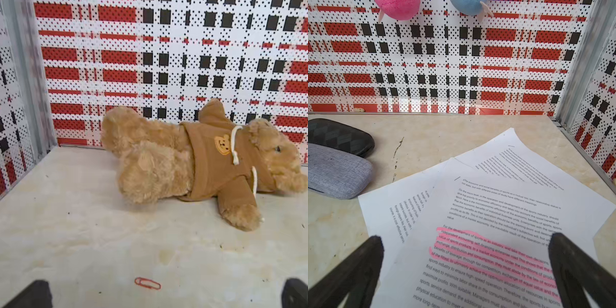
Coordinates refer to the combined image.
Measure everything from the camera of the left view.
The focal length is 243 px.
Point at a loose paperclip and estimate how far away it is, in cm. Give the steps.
Pixel: (147, 283)
Endpoints: (134, 279), (161, 288)
Span in the image = sqrt((161 - 134)**2 + (288 - 279)**2) = 28 px
Actual span ~ 2.9 cm
Depth = focal length * actual span / span in the image = 243 * 2.9 / 28 = 25.2 cm
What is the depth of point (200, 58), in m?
0.468
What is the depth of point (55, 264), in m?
0.269
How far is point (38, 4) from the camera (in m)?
0.440
